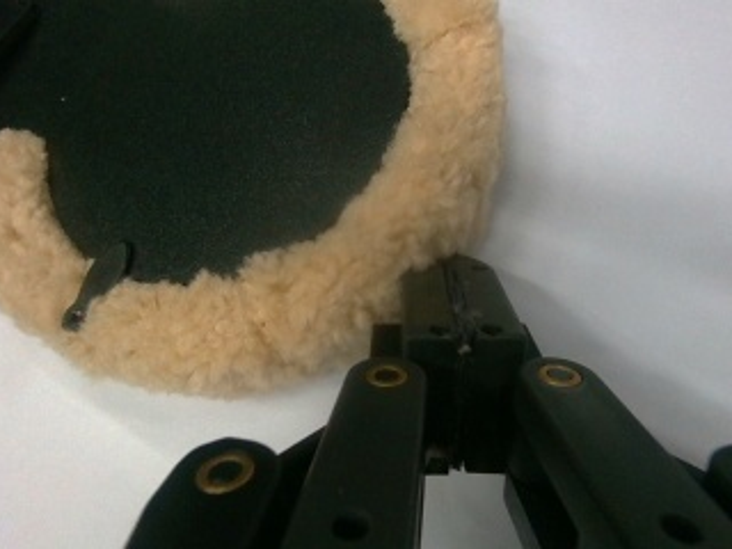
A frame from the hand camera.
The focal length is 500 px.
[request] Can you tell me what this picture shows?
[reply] A black robot gripper reaches in from the bottom of the view, its fingertips at the edge of a dark, rounded item with a fluffy tan border, which lies on a plain white surface.
[request] Which is further off, point (133, 321) or point (534, 97)?
[reply] point (534, 97)
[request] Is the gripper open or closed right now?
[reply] The gripper looks closed, with its two fingertips together.
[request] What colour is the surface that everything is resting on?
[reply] The surface is white.
